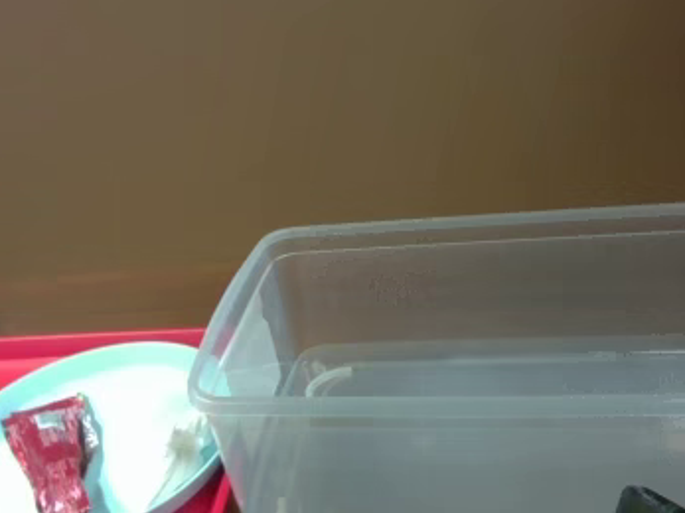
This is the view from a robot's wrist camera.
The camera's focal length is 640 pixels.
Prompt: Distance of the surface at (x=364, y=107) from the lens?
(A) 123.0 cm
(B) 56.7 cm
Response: (B)

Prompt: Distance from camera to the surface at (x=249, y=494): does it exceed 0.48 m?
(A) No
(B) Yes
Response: (A)

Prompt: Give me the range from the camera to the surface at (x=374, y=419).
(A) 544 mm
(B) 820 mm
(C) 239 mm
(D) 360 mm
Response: (C)

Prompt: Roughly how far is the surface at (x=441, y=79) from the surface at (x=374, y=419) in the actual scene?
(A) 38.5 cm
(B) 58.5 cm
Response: (A)

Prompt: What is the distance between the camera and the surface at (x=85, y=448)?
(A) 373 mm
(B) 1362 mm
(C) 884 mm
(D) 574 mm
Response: (A)

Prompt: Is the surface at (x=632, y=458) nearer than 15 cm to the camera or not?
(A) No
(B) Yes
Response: (A)

